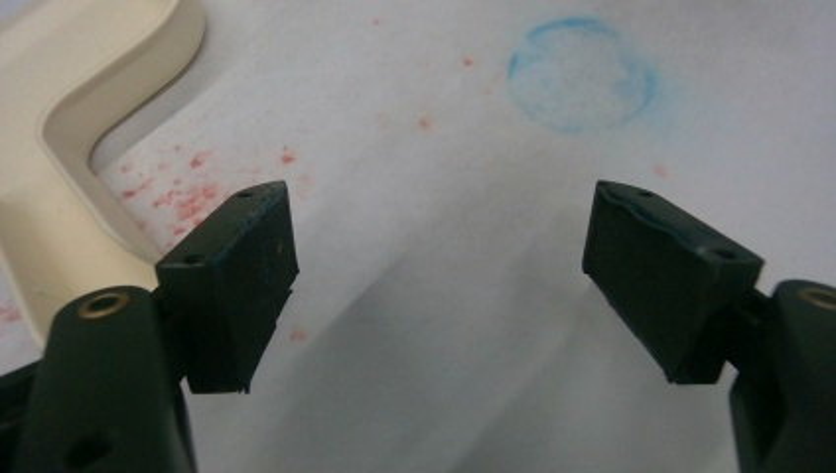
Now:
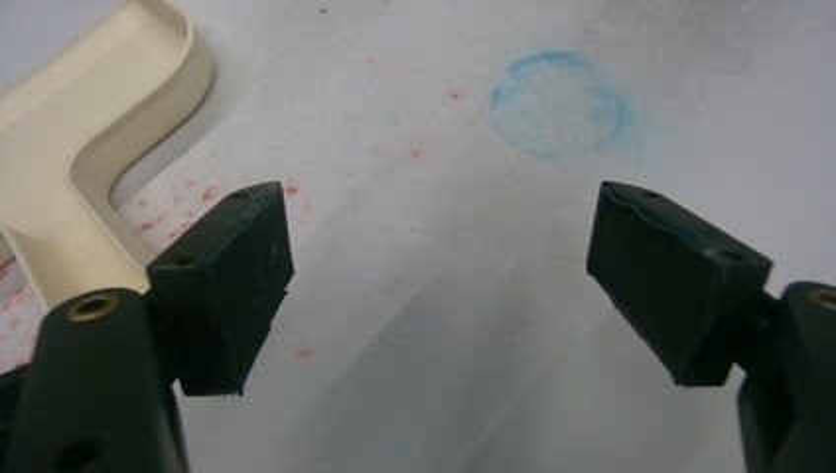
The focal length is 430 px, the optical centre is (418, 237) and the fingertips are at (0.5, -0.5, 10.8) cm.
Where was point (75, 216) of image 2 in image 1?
[51, 181]
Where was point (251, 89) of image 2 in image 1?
[246, 49]
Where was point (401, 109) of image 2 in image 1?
[409, 75]
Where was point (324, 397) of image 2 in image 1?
[318, 383]
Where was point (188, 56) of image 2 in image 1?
[175, 9]
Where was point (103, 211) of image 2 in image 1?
[81, 177]
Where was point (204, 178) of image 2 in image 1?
[192, 143]
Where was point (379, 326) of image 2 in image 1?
[380, 308]
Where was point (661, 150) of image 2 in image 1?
[692, 127]
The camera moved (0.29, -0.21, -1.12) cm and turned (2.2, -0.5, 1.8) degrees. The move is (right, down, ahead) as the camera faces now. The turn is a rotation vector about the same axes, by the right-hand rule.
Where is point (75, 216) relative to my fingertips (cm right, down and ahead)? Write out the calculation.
In image 1: (51, 181)
Lens distortion: small
Without the rotation = (51, 181) rotated by (-2.2, 0.5, -1.8) degrees = (57, 209)
Parallax in x = 57 - 75 = -18 px
Pixels from centre = 57 - 418 = -361 px
Depth = (focal length · move right - pixels from centre · move ahead) / parallax = (430 · 0.29 - (-361) · (-1.12)) / (-18) = (124.7 - 404.32) / (-18) = -279.62 / (-18) = 15.5 cm
Right of the camera = (x - centre x) · depth / focal length = (75 - 418) · 15.5 / 430 = -12.4 cm
Down from the camera = (y - centre y) · depth / focal length = (216 - 237) · 15.5 / 430 = -0.8 cm
Offset = (right, down, depth) - fingertips = (-12.4, -0.8, 15.5) - (0.5, -0.5, 10.8) = (-12.9, -0.3, 4.7) cm
If I closed now, would that point be between the fingertips? no
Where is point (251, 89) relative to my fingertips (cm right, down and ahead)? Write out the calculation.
In image 1: (246, 49)
Lens distortion: small
Without the rotation = (246, 49) rotated by (-2.2, 0.5, -1.8) degrees = (248, 74)
Parallax in y = 74 - 89 = -15 px
Pixels from centre = 74 - 237 = -163 px
Depth = (focal length · move down - pixels from centre · move ahead) / parallax = (430 · (-0.21) - (-163) · (-1.12)) / (-15) = (-90.3 - 182.56) / (-15) = -272.86 / (-15) = 18.2 cm
Right of the camera = (x - centre x) · depth / focal length = (251 - 418) · 18.2 / 430 = -7.1 cm
Down from the camera = (y - centre y) · depth / focal length = (89 - 237) · 18.2 / 430 = -6.3 cm
Offset = (right, down, depth) - fingertips = (-7.1, -6.3, 18.2) - (0.5, -0.5, 10.8) = (-7.6, -5.8, 7.4) cm
If I closed now, would that point be between the fingertips? no
